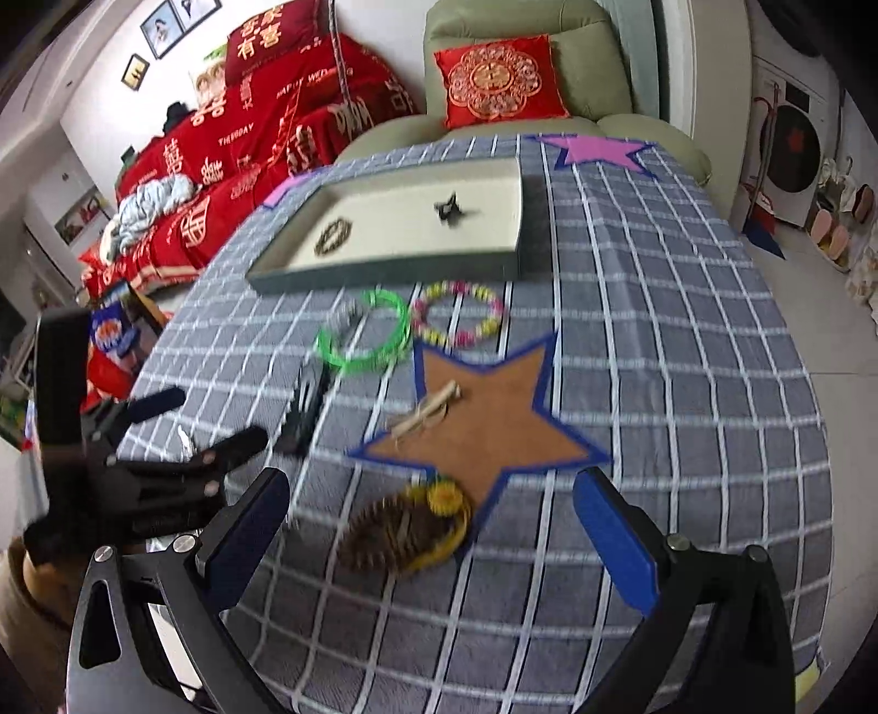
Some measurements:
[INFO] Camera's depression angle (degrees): 52
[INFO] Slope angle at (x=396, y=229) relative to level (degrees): 1
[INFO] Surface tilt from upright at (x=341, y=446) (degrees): 90
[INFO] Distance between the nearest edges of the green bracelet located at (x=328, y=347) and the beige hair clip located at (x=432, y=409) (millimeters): 46
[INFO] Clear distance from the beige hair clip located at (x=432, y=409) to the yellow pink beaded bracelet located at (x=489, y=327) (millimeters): 38
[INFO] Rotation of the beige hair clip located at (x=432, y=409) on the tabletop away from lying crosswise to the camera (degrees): 34
